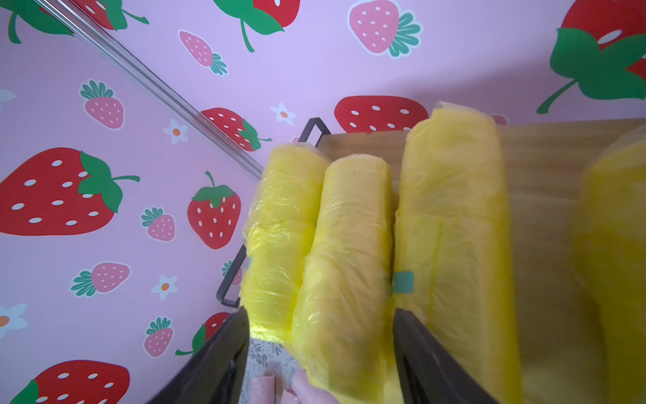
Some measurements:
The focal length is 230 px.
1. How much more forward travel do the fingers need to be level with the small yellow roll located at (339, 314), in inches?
0.4 in
